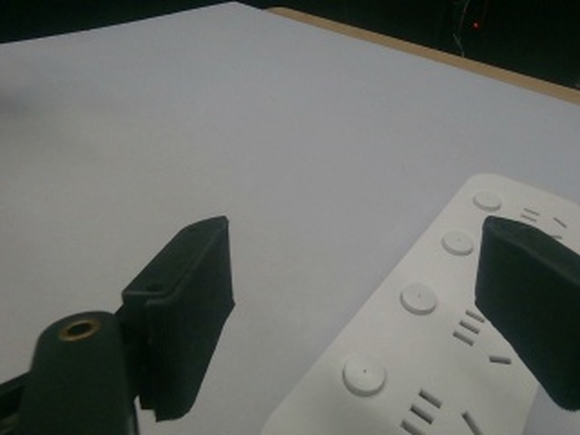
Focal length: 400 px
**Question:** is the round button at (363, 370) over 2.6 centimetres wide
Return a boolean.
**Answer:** false

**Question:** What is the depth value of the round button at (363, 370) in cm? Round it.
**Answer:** I'd estimate 13 centimetres.

